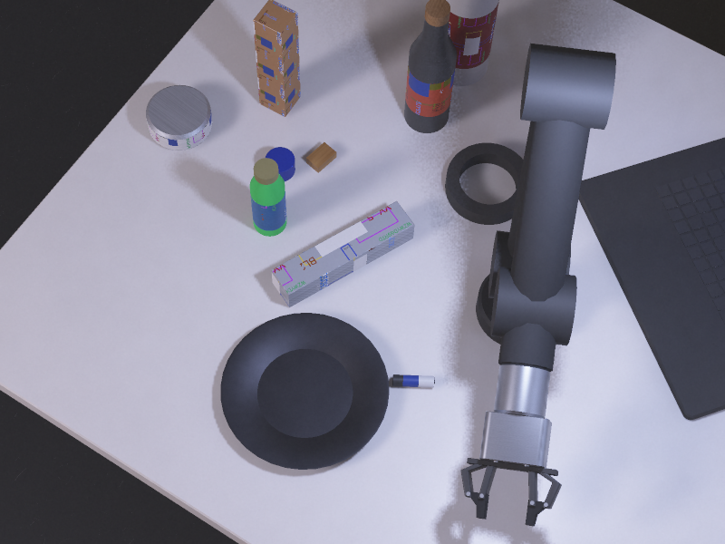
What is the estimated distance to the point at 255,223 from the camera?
5.898 feet

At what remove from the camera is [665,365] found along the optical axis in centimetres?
172.4

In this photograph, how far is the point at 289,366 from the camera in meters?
1.723

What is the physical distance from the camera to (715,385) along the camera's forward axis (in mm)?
1714

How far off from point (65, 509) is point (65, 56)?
1010mm

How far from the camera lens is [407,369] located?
1.728 meters

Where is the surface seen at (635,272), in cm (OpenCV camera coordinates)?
(34.4, 0.1, 178.2)

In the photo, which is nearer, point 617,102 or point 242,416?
point 242,416

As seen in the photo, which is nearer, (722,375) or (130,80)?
(722,375)

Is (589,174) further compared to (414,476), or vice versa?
(589,174)

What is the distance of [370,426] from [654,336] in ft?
1.218

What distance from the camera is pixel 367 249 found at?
5.773 ft

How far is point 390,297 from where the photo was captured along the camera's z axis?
5.813 ft

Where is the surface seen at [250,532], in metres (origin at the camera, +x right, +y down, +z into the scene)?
(-0.129, 0.301, 1.632)

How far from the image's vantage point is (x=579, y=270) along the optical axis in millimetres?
1795

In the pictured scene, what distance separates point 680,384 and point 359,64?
0.612 m

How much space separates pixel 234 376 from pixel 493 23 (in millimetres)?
564
